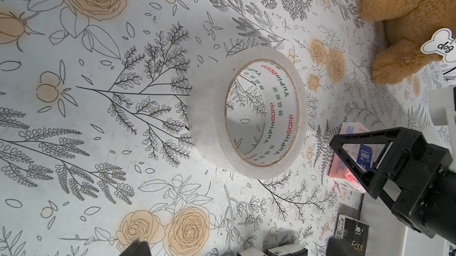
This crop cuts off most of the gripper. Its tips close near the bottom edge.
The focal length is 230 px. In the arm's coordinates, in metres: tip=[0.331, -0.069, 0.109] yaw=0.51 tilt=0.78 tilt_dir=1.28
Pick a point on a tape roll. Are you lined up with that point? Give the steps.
Tape roll: at (247, 105)
Spot straight below the gripper: (159, 195)
Offset right in the image: about 0.085 m
Offset up in the image: about 0.069 m
Image right, in the arm's axes = (cos(yaw), sin(yaw)) = (cos(0.51), sin(0.51)) = (0.873, 0.488)
Image up, in the arm's axes = (-sin(yaw), cos(yaw)) = (-0.488, 0.873)
Move = offset right * image right + offset up * image up = 0.085 * (0.873, 0.488) + 0.069 * (-0.488, 0.873) = (0.041, 0.102) m
New position = tip + move = (0.331, -0.069) + (0.041, 0.102) = (0.372, 0.033) m
Length of the move = sqrt(0.041^2 + 0.102^2) = 0.110 m
Lined up (within 0.02 m)? 0.110 >= 0.02, so no
